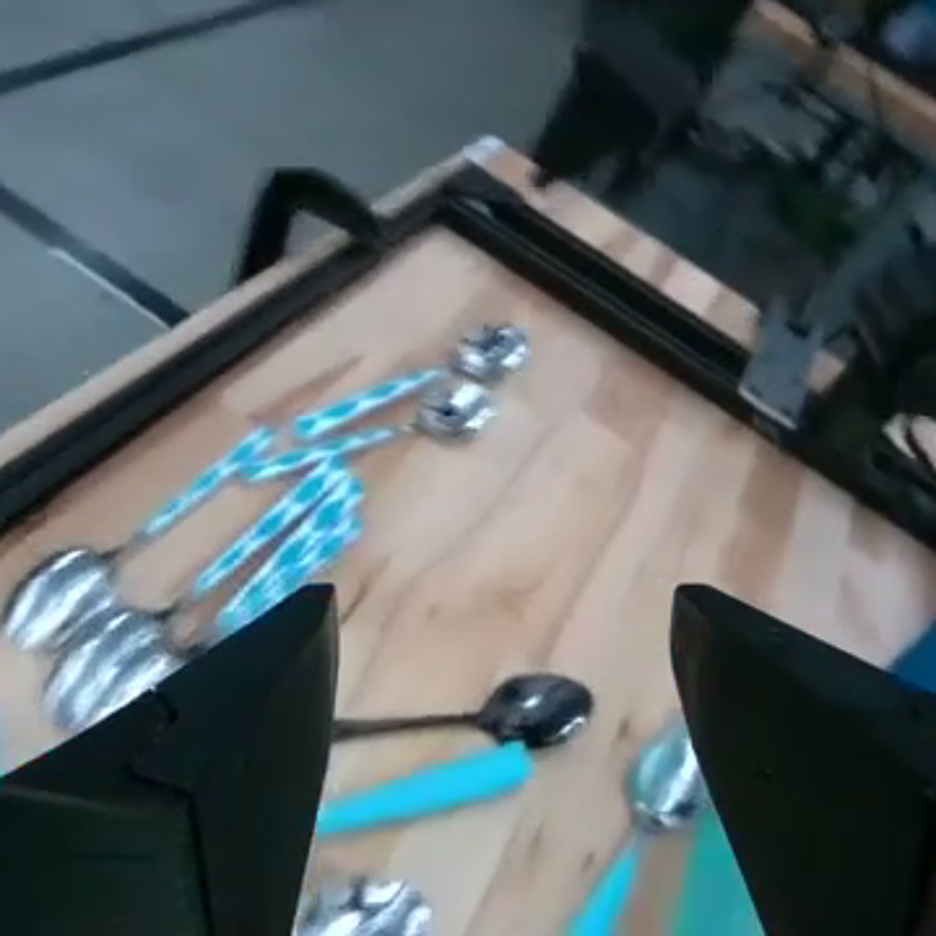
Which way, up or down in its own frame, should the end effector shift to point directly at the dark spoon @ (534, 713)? Go down.
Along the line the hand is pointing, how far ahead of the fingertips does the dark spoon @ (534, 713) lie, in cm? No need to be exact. 25 centimeters or so.
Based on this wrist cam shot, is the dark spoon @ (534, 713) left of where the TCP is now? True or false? false
